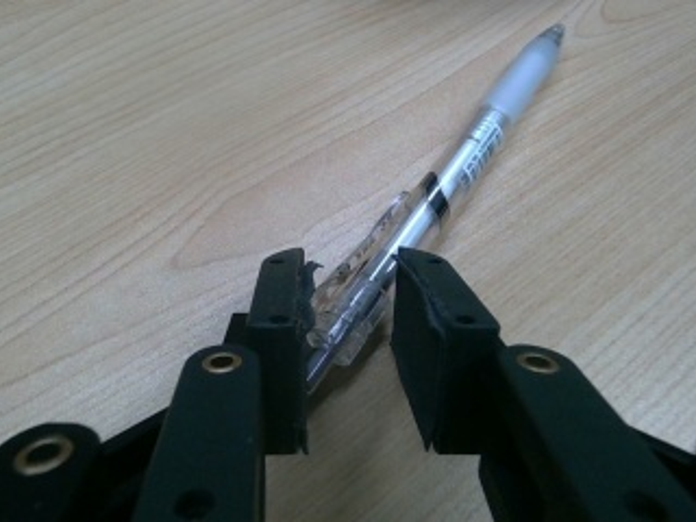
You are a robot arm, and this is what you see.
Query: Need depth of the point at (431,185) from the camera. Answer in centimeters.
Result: 13.1 centimeters.
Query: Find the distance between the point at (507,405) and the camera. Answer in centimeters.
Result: 6.6 centimeters.
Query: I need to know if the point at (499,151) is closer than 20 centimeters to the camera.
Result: Yes.
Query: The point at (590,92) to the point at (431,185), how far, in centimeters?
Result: 7.1 centimeters.
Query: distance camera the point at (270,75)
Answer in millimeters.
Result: 158 millimeters.
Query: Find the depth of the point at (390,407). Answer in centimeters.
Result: 10.5 centimeters.
